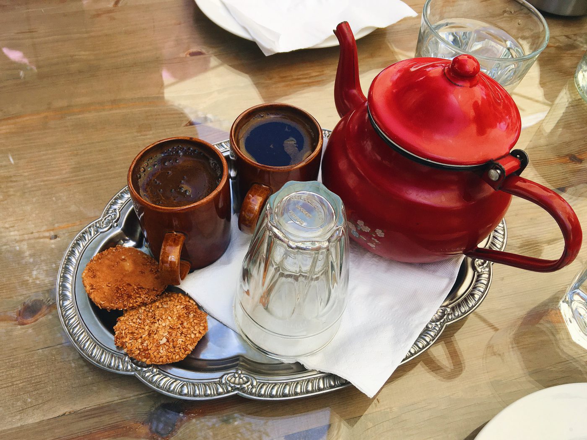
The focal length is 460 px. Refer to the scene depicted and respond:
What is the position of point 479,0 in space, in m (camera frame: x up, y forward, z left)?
(0.32, 0.67, -0.27)

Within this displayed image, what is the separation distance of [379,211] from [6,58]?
599 millimetres

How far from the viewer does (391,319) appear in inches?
16.6

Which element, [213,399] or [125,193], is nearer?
[213,399]

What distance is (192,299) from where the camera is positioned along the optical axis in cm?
43

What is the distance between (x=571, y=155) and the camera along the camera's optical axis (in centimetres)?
61

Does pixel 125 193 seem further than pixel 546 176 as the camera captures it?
No

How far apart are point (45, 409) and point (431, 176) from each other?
37cm

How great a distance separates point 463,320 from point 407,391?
3.8 inches

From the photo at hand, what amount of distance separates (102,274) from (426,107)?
0.31 meters

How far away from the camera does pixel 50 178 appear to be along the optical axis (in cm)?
53

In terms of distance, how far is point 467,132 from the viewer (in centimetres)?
34

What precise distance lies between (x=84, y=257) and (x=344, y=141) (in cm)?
27

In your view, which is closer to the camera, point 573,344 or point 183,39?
point 573,344

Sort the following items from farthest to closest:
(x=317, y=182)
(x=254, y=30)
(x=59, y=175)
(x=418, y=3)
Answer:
(x=418, y=3), (x=254, y=30), (x=59, y=175), (x=317, y=182)

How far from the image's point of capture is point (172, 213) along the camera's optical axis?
0.37 metres

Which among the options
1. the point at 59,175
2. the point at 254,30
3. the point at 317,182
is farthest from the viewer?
the point at 254,30

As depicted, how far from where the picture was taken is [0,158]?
55 centimetres

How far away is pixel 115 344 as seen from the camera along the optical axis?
39cm

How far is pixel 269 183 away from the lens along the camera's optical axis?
1.34ft

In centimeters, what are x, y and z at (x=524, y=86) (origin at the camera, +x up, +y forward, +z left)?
(20, 69, -35)

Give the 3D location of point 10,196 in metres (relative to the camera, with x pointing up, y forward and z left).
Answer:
(0.03, 0.51, 0.32)

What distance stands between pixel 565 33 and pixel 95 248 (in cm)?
81
